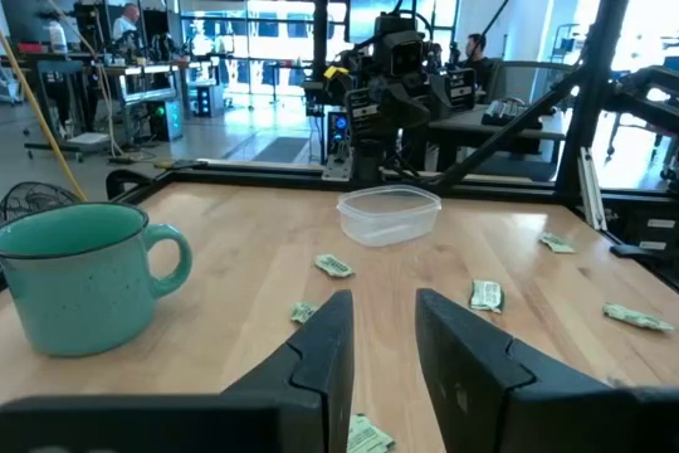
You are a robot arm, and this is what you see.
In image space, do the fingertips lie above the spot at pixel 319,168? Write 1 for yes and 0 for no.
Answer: 0.
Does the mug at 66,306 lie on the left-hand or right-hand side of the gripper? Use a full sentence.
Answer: Measured against the claw, the mug at 66,306 lies left.
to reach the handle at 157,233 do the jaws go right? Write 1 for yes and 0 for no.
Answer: 0
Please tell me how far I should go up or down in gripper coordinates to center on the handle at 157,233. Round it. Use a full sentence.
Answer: The up/down move of the end effector in its own frame that lines it up with the handle at 157,233 is 7 cm down.
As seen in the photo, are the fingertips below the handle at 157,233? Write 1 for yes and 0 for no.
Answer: 1.
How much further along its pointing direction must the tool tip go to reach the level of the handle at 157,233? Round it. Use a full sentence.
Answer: The gripper's remaining advance to be level with the handle at 157,233 is 24 cm.
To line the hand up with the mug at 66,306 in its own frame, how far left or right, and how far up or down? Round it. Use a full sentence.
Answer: The in-plane displacement from the gripper axis to the mug at 66,306 amounts to 22 cm left and 10 cm down.
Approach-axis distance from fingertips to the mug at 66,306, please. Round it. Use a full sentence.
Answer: In the pointing direction, the distance still to close between the jaws and the mug at 66,306 is 17 cm.
